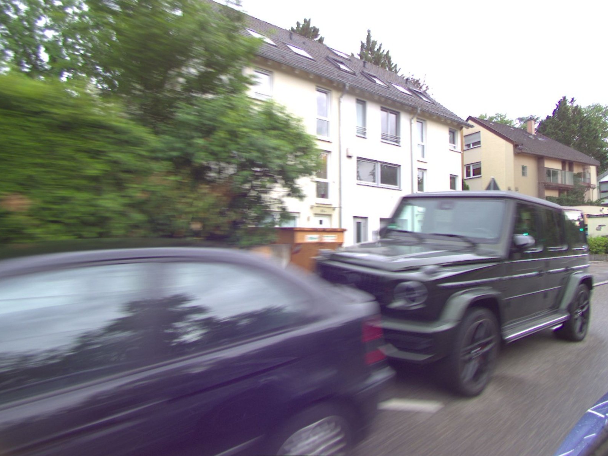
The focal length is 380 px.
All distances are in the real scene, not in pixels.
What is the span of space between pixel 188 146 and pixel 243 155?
1.26m

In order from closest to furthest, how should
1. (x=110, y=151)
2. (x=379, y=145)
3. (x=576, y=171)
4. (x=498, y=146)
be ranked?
(x=110, y=151) < (x=379, y=145) < (x=498, y=146) < (x=576, y=171)

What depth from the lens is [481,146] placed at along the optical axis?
108 feet

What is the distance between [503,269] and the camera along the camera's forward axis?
382 cm

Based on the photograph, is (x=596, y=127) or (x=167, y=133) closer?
(x=167, y=133)

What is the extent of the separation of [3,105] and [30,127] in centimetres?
37

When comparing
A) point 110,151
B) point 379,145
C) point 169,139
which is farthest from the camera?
point 379,145

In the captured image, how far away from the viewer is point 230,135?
6.95 m

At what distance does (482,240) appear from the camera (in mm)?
4128

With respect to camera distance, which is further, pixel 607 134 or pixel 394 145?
pixel 607 134

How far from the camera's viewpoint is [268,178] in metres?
6.98

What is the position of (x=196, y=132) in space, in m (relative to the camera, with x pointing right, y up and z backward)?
(-2.02, 1.72, -7.02)

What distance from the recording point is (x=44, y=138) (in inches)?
194

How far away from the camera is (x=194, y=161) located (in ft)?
24.7

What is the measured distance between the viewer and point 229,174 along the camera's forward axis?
7.62 metres

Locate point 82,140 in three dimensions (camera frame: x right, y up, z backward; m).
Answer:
(-3.12, 1.18, -5.23)

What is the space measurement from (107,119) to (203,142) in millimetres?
1682

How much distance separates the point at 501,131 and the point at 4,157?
34057 mm

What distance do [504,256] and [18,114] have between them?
6052 mm

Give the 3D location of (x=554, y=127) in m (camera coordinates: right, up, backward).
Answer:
(42.68, 16.43, -65.00)

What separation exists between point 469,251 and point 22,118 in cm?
561

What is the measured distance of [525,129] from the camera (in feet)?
120

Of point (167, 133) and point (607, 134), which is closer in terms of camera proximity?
point (167, 133)
